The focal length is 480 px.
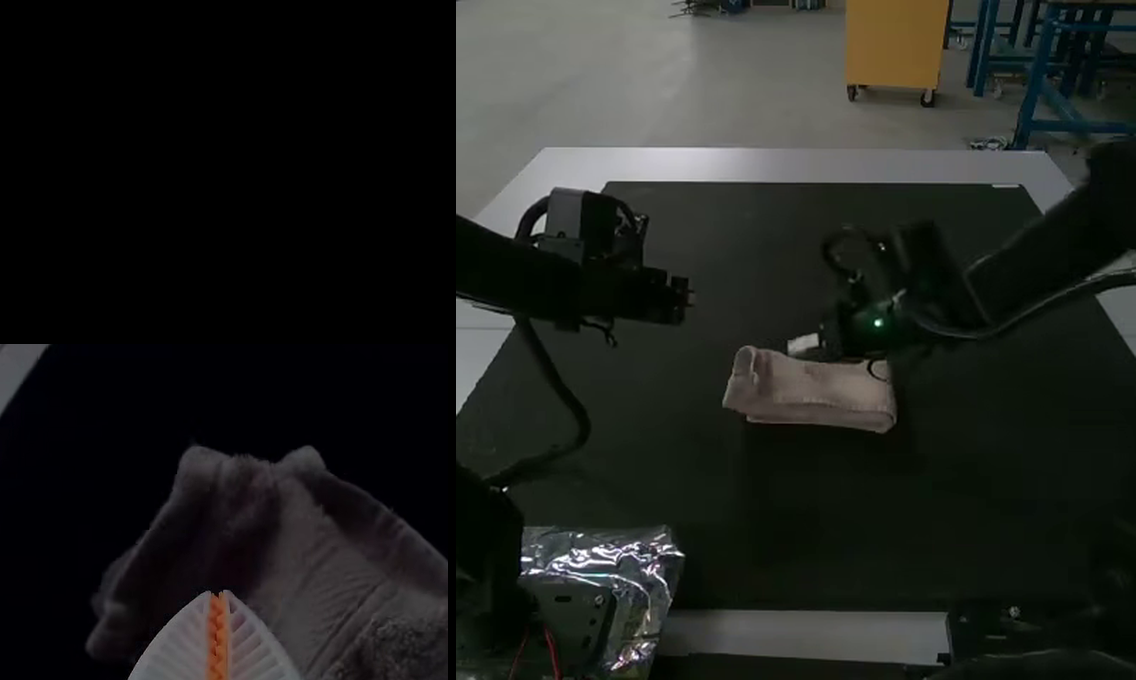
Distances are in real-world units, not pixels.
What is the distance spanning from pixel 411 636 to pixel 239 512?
0.257 feet

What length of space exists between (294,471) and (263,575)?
4.1 centimetres

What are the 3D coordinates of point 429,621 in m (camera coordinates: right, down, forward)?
(0.075, 0.039, 0.154)

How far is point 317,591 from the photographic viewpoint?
17.4cm

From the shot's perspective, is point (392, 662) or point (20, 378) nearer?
point (392, 662)

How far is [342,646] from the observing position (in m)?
0.16

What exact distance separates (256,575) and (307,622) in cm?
2.7

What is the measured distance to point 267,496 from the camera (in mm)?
176

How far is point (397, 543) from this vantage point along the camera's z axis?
0.548 ft

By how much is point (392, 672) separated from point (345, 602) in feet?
0.11

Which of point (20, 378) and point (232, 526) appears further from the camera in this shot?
point (20, 378)

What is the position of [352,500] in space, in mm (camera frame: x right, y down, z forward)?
(48, -4, 175)

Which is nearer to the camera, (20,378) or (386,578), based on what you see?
(386,578)

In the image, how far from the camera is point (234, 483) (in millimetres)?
172

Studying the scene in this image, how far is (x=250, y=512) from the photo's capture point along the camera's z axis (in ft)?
0.57

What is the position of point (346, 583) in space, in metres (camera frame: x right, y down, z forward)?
(0.046, 0.026, 0.172)

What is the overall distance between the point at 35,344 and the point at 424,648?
56.6cm

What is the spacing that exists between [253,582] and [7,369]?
0.55 m

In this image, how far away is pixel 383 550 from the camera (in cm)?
17.0

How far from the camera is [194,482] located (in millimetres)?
167

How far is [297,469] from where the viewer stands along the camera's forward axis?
17.8cm
